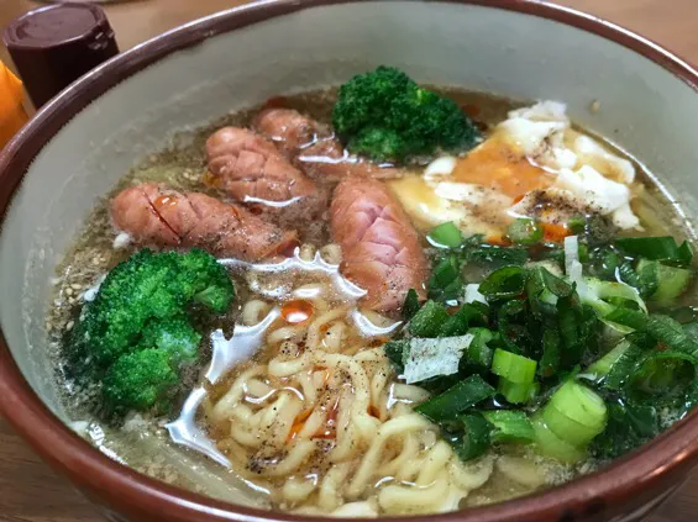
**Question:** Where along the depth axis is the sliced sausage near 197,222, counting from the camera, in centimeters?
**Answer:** 32.2 cm.

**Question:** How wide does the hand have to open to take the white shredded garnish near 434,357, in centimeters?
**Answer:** 1.0 cm.

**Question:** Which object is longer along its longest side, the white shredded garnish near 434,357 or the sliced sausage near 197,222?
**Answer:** The sliced sausage.

